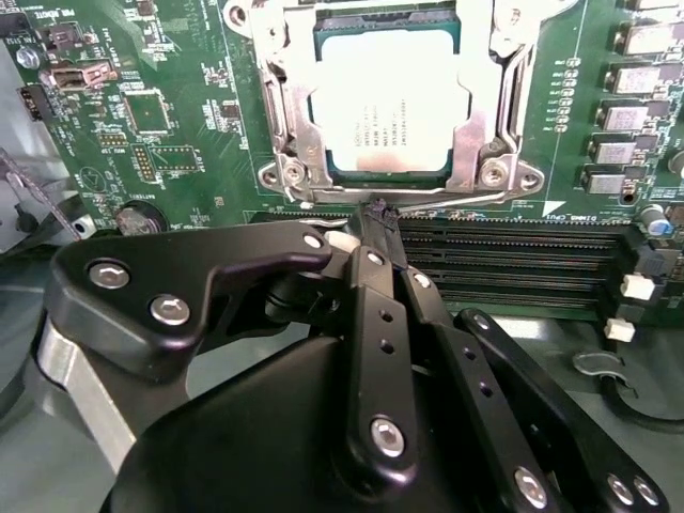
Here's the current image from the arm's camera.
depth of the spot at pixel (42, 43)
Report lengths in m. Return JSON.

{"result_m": 0.152}

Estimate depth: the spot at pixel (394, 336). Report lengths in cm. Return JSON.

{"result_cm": 8.8}

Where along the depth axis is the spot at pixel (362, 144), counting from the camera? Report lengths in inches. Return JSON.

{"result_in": 5.5}

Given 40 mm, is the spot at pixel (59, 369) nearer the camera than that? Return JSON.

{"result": false}

